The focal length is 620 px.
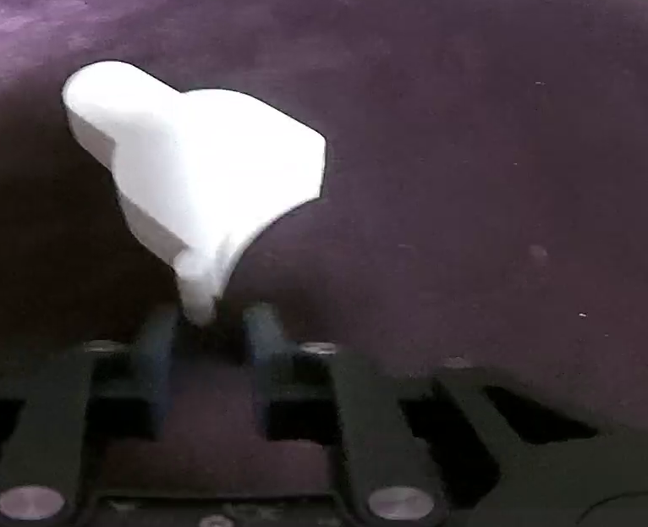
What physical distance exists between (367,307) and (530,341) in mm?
49

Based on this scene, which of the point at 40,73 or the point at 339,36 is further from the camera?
the point at 339,36

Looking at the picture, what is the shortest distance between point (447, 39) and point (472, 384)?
193mm

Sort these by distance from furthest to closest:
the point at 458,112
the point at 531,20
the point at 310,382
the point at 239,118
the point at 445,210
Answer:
the point at 531,20 → the point at 458,112 → the point at 445,210 → the point at 239,118 → the point at 310,382

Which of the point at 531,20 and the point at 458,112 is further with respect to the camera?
the point at 531,20

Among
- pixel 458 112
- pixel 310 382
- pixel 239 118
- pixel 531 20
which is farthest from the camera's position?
pixel 531 20

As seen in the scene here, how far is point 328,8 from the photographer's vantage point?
0.248 meters

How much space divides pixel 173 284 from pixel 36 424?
0.104 metres

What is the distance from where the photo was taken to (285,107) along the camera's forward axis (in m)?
0.213

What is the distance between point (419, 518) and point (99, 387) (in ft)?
0.152

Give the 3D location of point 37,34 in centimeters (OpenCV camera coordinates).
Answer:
(-11.4, -9.1, 22.3)

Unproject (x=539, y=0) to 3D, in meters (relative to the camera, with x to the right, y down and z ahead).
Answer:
(0.106, -0.119, 0.270)

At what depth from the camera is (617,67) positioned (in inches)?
9.81

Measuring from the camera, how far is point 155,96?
0.585 ft

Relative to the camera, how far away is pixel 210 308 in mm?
160

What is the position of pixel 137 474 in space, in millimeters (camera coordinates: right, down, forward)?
(-43, 52, 142)

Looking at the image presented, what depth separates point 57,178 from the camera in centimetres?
18.5

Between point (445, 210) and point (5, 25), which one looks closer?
point (445, 210)

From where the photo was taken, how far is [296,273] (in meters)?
0.178

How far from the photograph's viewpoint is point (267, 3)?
0.245m

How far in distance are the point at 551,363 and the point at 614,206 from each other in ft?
0.224

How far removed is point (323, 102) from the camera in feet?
0.710

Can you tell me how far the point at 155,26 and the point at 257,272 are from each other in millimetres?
120
